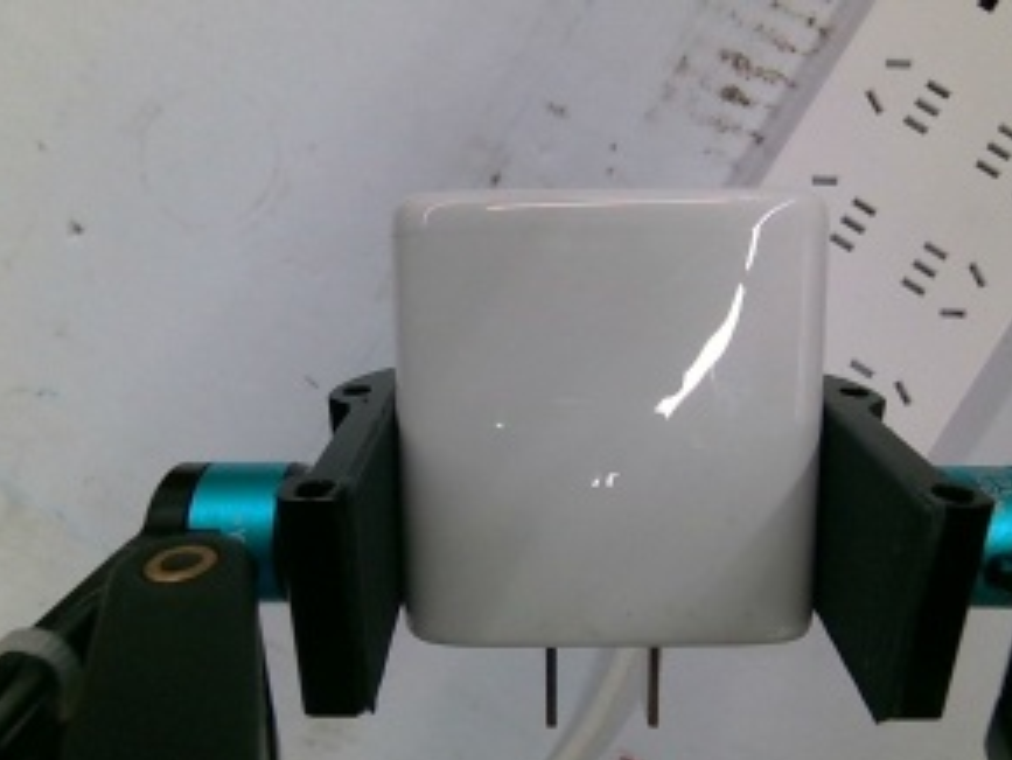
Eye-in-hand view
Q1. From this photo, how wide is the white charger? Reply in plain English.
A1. The width across the white charger works out to 5.1 cm.

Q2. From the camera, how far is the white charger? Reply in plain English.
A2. From the lens, the white charger is about 9.1 cm away.

